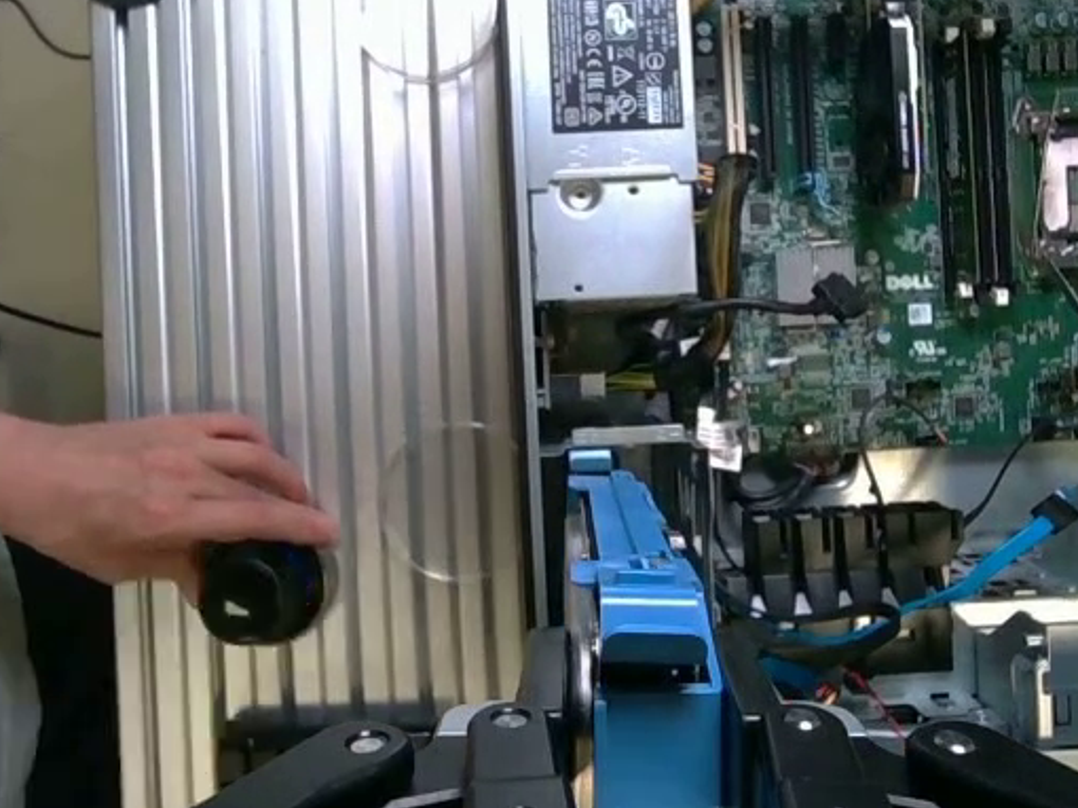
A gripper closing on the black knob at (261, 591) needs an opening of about 7 cm.
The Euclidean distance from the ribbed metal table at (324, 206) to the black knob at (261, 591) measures 22 cm.
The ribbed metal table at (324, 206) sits 49 cm from the camera.
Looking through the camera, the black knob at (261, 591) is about 44 cm away.
